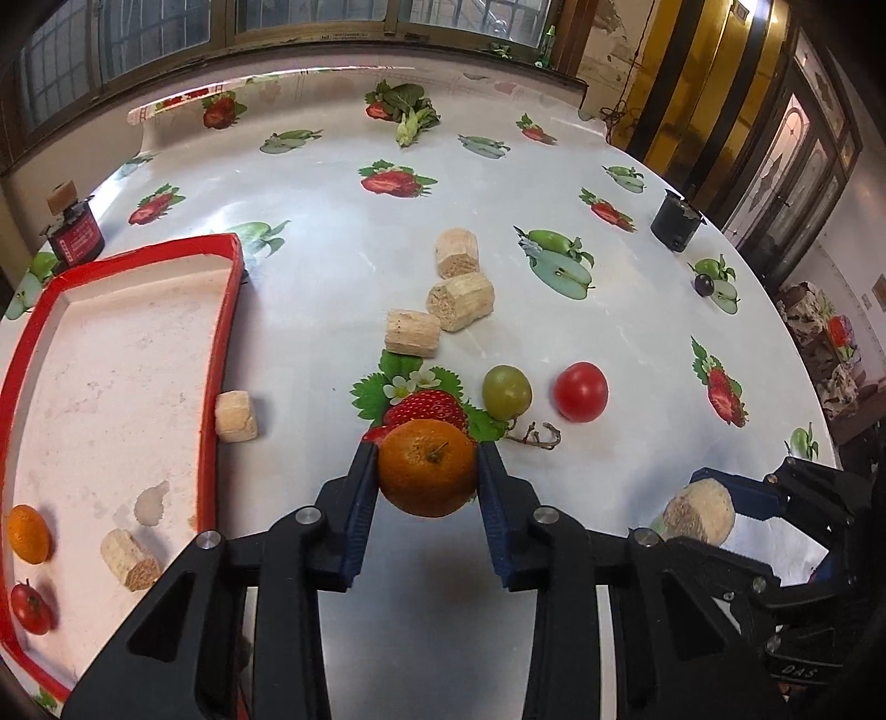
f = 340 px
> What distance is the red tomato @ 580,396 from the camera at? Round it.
7 in
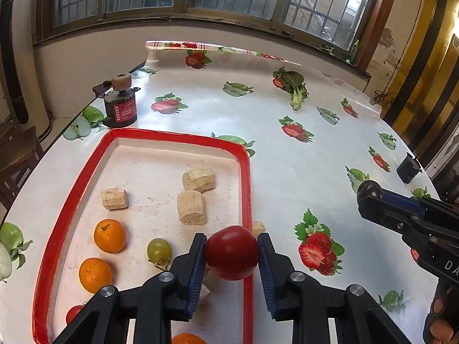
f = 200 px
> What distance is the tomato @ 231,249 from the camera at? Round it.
4 in
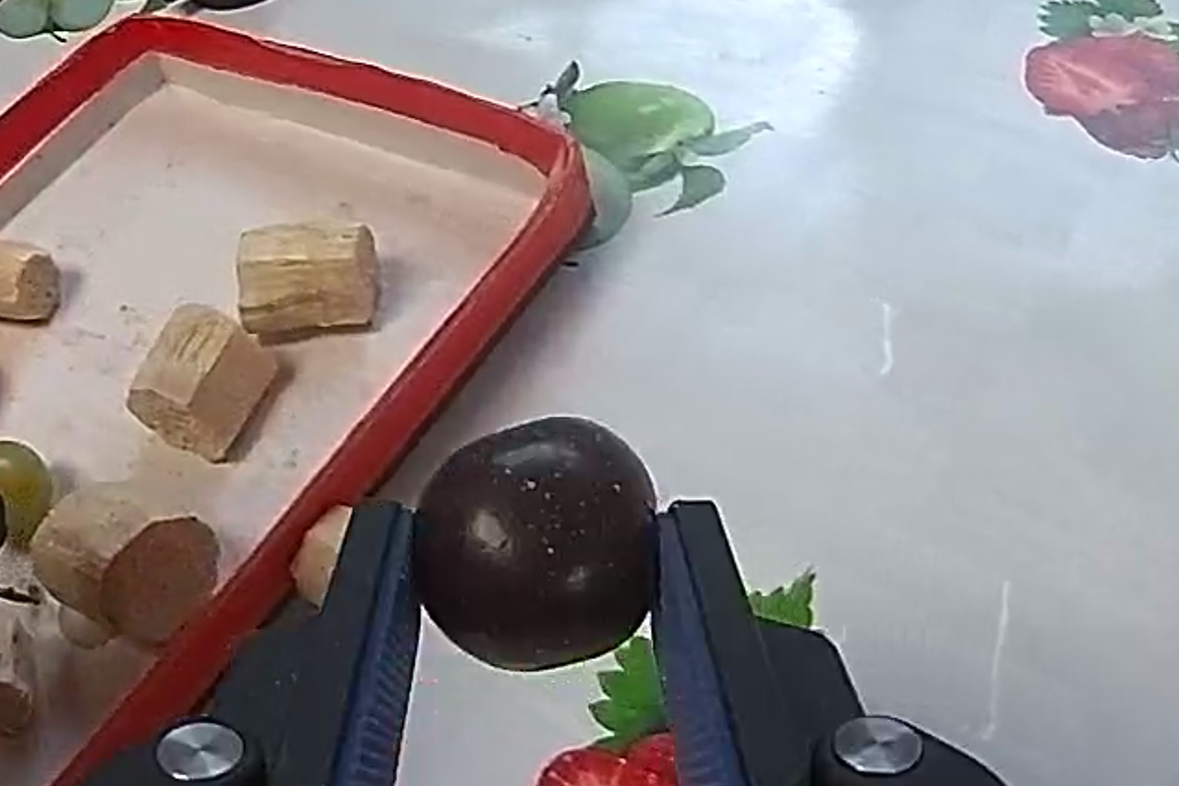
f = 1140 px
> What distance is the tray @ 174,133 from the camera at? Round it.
15 in
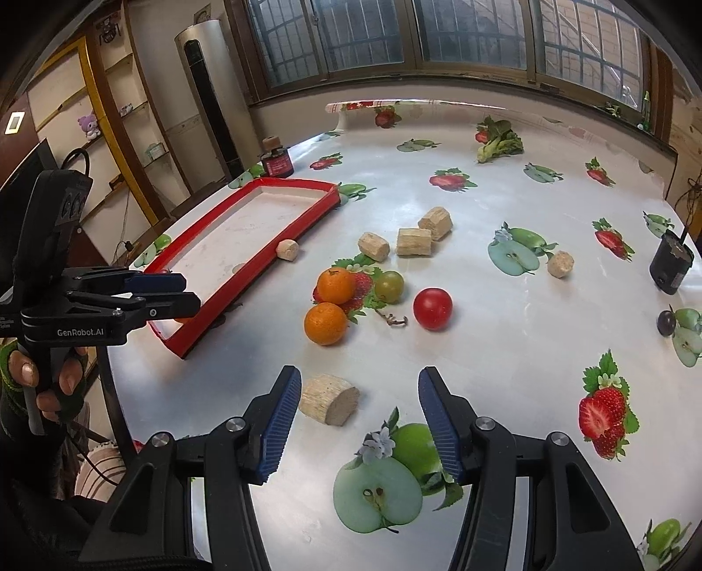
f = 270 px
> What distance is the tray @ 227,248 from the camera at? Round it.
14 in
